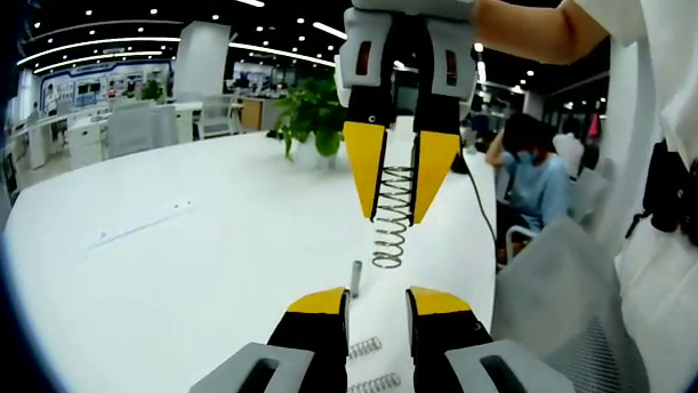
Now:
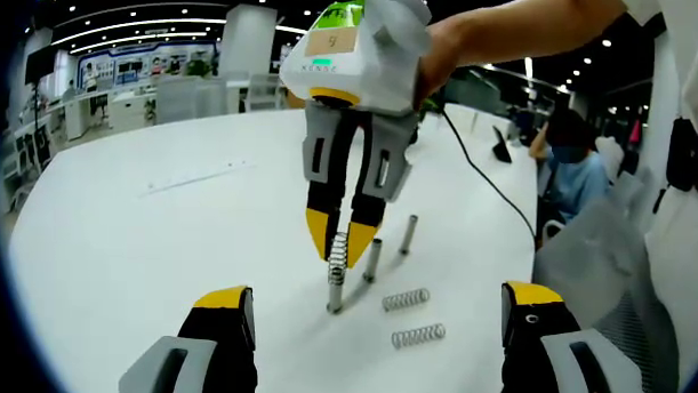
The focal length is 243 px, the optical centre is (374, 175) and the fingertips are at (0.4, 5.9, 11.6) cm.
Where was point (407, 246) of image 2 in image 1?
[355, 291]
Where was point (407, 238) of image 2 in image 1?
[353, 284]
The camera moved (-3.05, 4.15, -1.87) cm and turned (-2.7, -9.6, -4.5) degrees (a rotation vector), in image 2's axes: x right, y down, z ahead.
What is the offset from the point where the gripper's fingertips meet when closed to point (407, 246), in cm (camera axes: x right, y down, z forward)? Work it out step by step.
In image 1: (355, 291)
Lens distortion: too large to triangulate
Depth ≈ 32.2 cm
Right of the camera ≈ 4.6 cm
Down from the camera ≈ 9.7 cm
From the fingertips = (right, down, depth) − fingertips = (4.6, 9.7, 32.2) − (0.4, 5.9, 11.6) = (4.2, 3.8, 20.6) cm
Would the fingertips close on that exact spot? no
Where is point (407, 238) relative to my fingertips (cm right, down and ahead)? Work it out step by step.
In image 1: (353, 284)
Lens distortion: too large to triangulate
Depth ≈ 31.7 cm
Right of the camera ≈ 4.5 cm
Down from the camera ≈ 8.4 cm
From the fingertips = (right, down, depth) − fingertips = (4.5, 8.4, 31.7) − (0.4, 5.9, 11.6) = (4.1, 2.5, 20.1) cm
Would the fingertips close on that exact spot? no
